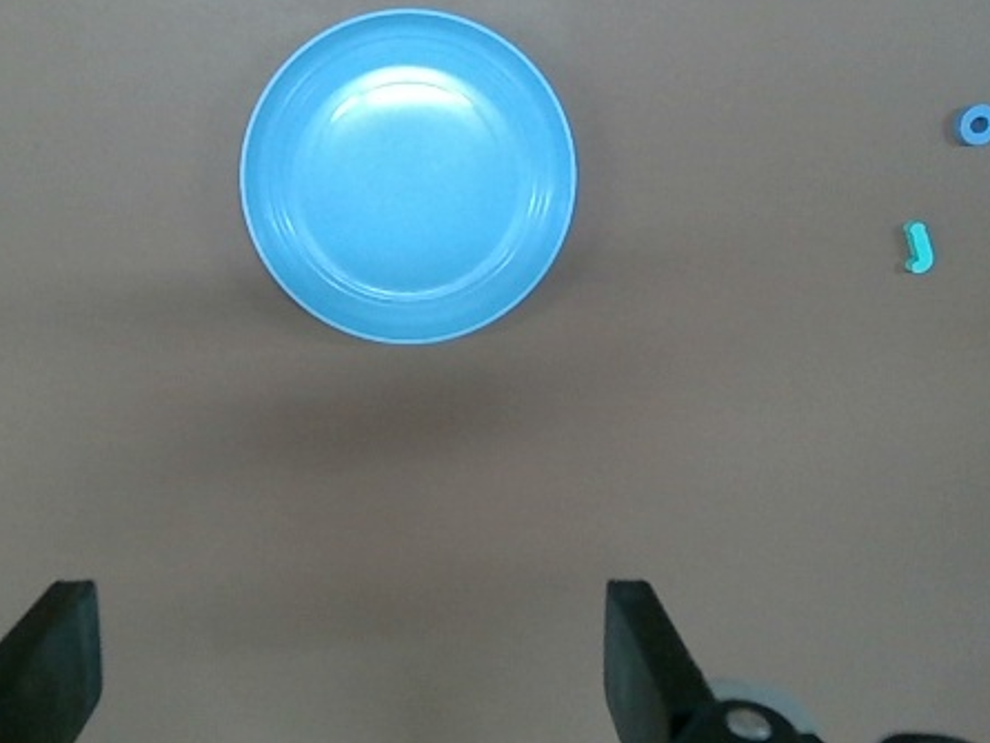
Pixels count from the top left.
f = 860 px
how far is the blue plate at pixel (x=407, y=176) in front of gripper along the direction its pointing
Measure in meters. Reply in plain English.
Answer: Projected onto the approach axis, the distance from the fingertips to the blue plate at pixel (x=407, y=176) comes to 0.367 m.
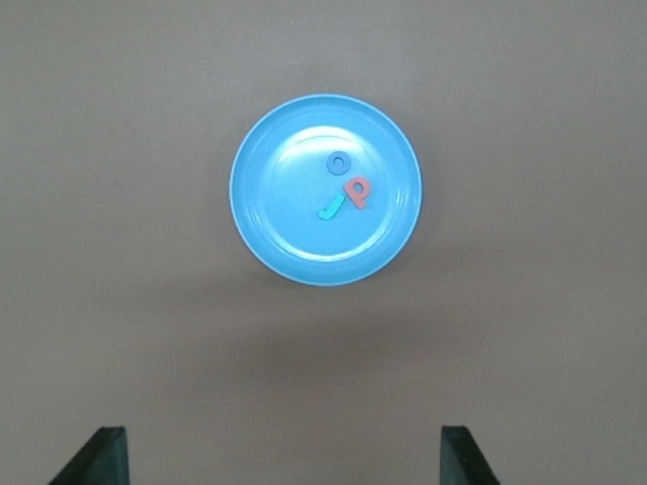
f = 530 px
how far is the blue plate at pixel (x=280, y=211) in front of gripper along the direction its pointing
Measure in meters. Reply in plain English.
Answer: Projected onto the approach axis, the distance from the fingertips to the blue plate at pixel (x=280, y=211) comes to 0.408 m.
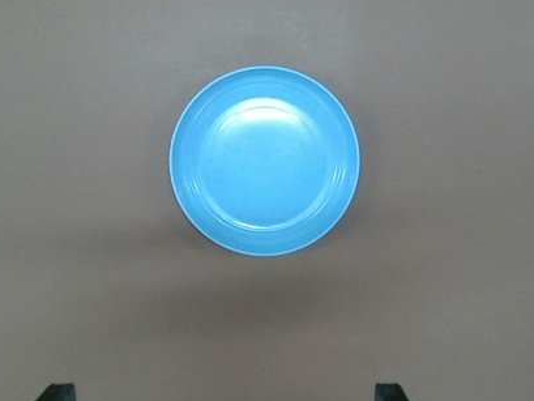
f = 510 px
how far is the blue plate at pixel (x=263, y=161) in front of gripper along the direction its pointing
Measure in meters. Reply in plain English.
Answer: Projected onto the approach axis, the distance from the fingertips to the blue plate at pixel (x=263, y=161) comes to 0.385 m.
